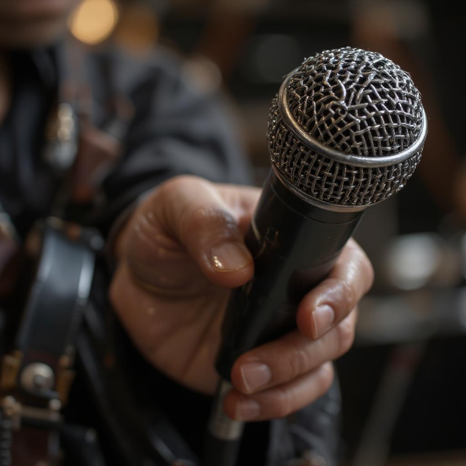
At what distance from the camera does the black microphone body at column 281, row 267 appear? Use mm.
304 millimetres.

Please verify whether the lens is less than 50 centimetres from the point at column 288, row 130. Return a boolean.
True

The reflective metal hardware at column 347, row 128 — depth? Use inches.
10.4 inches.

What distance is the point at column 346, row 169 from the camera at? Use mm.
269 millimetres.

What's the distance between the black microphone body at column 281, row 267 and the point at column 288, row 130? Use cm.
5.5 centimetres.

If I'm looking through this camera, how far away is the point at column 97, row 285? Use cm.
44.5 centimetres.

